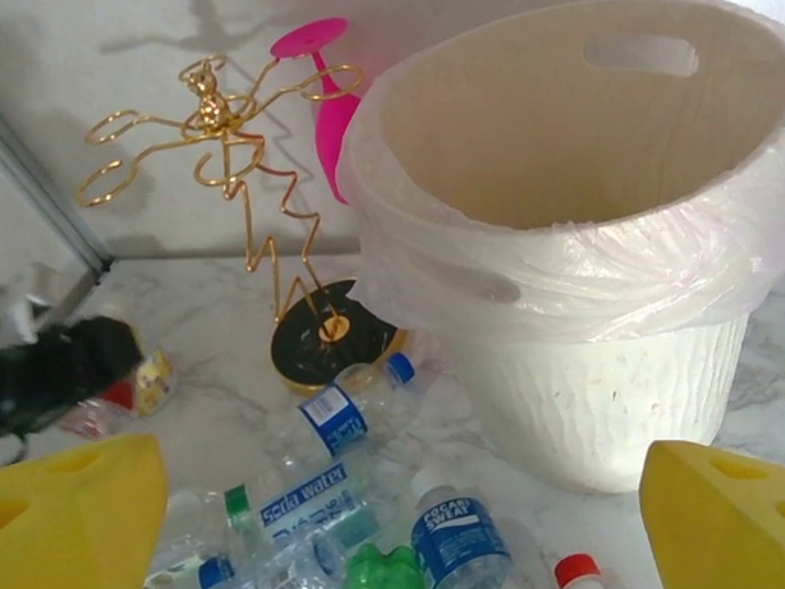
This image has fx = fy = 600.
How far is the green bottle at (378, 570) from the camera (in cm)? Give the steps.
Real size ≈ 5.2 cm
Edges: (347, 570), (420, 570)
Apparent size = 420 − 347 = 73 px
Depth = focal length × real size ÷ apparent size = 600 × 5.2 ÷ 73 = 42.7 cm
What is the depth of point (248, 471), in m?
0.58
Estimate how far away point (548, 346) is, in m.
0.34
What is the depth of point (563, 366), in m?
0.35
